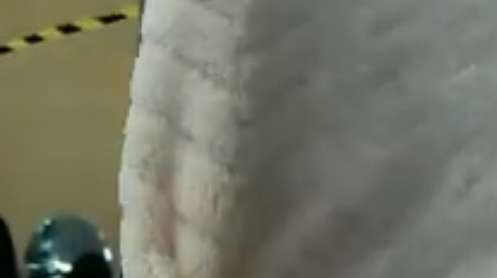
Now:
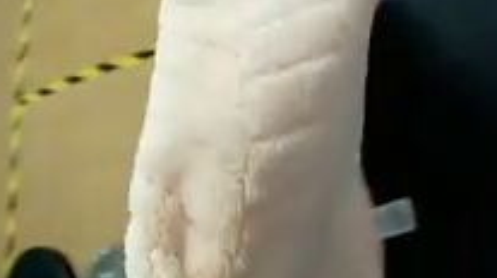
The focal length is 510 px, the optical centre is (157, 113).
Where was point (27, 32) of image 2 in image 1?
out of view
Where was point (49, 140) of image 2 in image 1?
[1, 99]
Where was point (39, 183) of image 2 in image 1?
out of view
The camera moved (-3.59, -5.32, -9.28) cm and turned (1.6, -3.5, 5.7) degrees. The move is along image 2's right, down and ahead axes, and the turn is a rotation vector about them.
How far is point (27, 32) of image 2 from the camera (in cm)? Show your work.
In image 1: out of view, so can't triangulate
Estimated depth ≈ 204.3 cm
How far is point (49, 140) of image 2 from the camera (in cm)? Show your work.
In image 1: (1, 99)
Lens distortion: too large to triangulate
Estimated depth ≈ 178.9 cm
